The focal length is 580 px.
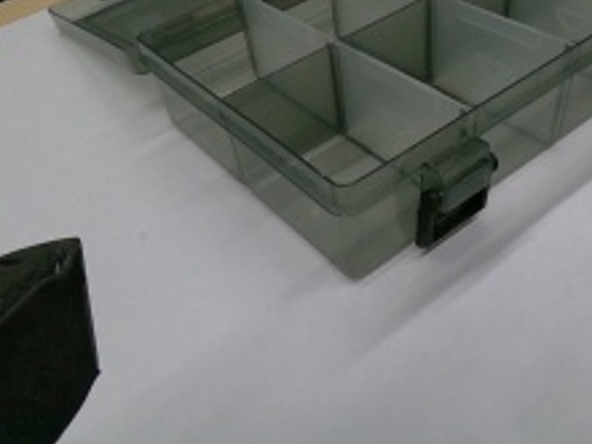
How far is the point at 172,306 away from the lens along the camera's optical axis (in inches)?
7.42

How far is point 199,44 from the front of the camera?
0.253 metres

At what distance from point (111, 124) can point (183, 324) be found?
12.6 centimetres

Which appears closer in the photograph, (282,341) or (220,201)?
(282,341)

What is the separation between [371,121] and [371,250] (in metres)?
0.059

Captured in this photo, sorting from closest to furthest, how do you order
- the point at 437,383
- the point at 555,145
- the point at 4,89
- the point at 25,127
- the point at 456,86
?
the point at 437,383, the point at 555,145, the point at 456,86, the point at 25,127, the point at 4,89

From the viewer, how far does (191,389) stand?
0.166m

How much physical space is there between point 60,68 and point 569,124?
0.824 ft

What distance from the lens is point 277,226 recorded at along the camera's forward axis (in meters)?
0.207

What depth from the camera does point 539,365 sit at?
0.500ft

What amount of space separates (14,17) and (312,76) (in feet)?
1.000

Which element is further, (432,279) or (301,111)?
(301,111)

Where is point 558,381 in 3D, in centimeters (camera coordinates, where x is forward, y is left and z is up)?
(14.8, -7.0, -4.2)

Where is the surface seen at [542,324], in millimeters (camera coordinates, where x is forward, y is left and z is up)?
(161, -71, -30)

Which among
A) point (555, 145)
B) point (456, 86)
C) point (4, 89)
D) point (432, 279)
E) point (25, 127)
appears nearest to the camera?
point (432, 279)

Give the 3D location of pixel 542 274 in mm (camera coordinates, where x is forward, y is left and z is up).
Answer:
(174, -76, -16)

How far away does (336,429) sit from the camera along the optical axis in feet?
0.491

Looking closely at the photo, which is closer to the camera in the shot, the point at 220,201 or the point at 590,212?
the point at 590,212

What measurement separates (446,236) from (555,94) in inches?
2.39

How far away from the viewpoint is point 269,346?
0.172m

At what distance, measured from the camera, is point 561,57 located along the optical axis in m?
0.181

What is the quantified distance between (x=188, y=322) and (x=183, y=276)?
2.0cm

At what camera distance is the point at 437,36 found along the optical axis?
0.232 meters
